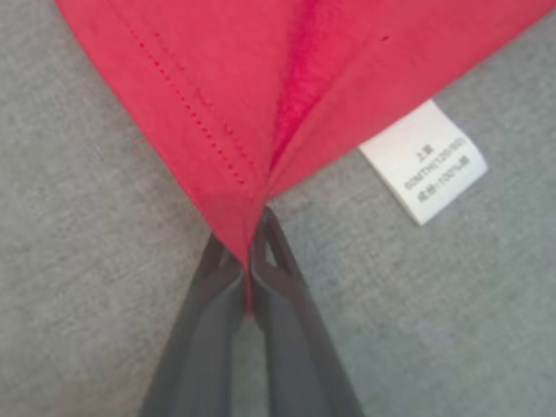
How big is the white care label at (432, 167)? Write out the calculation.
Physical size ≈ 2.6 cm
Opposite edges: (397, 121), (456, 198)
Apparent size = √((456 - 397)² + (198 - 121)²) = 97 px
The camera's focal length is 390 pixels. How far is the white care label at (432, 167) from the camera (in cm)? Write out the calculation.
Depth = focal length · physical size / apparent size = 390 · 2.6 / 97 = 10.5 cm
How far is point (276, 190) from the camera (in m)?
0.10
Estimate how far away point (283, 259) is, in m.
0.08
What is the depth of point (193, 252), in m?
0.10
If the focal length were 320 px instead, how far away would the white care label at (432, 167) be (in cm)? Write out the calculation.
Depth = focal length · physical size / apparent size = 320 · 2.6 / 97 = 8.6 cm
